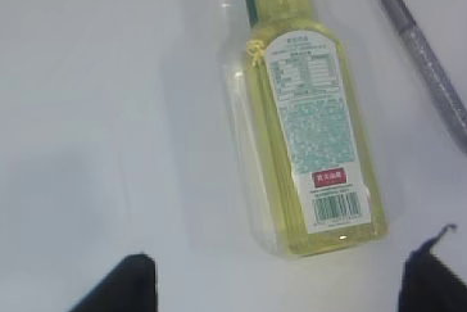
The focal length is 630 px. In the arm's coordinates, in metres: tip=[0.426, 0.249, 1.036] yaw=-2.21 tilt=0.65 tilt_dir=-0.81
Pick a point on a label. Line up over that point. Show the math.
Label: pixel (302, 58)
Where the gripper would land: (211, 301)
Gap right in the picture ≈ 0.044 m
Gap up in the picture ≈ 0.136 m
Picture right, in the arm's axes = (cos(yaw), sin(yaw)) = (cos(-2.21), sin(-2.21)) = (-0.597, -0.803)
Picture up, in the arm's axes = (-sin(yaw), cos(yaw)) = (0.803, -0.597)
Move = gap right · picture right + gap up · picture up = 0.044 · (-0.597, -0.803) + 0.136 · (0.803, -0.597) = (0.083, -0.117) m
Goal = tip + move = (0.426, 0.249) + (0.083, -0.117) = (0.509, 0.132) m
Distance to move = √(0.083² + (-0.117)²) = 0.143 m
Lined up before the move (within 0.02 m)? 0.143 ≥ 0.02, so no
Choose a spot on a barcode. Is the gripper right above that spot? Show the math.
Barcode: pixel (339, 206)
Where the gripper would land: (211, 301)
Gap right in the picture ≈ 0.065 m
Gap up in the picture ≈ 0.051 m
Picture right, in the arm's axes = (cos(yaw), sin(yaw)) = (cos(-2.21), sin(-2.21)) = (-0.597, -0.803)
Picture up, in the arm's axes = (-sin(yaw), cos(yaw)) = (0.803, -0.597)
Move = gap right · picture right + gap up · picture up = 0.065 · (-0.597, -0.803) + 0.051 · (0.803, -0.597) = (0.002, -0.083) m
Goal = tip + move = (0.426, 0.249) + (0.002, -0.083) = (0.428, 0.166) m
Distance to move = √(0.002² + (-0.083)²) = 0.083 m
Lined up (within 0.02 m)? 0.083 ≥ 0.02, so no
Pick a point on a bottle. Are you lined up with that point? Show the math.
Bottle: pixel (313, 154)
Where the gripper would land: (211, 301)
Gap right in the picture ≈ 0.051 m
Gap up in the picture ≈ 0.079 m
Picture right, in the arm's axes = (cos(yaw), sin(yaw)) = (cos(-2.21), sin(-2.21)) = (-0.597, -0.803)
Picture up, in the arm's axes = (-sin(yaw), cos(yaw)) = (0.803, -0.597)
Move = gap right · picture right + gap up · picture up = 0.051 · (-0.597, -0.803) + 0.079 · (0.803, -0.597) = (0.033, -0.088) m
Goal = tip + move = (0.426, 0.249) + (0.033, -0.088) = (0.459, 0.161) m
Distance to move = √(0.033² + (-0.088)²) = 0.094 m
Lined up (within 0.02 m)? 0.094 ≥ 0.02, so no
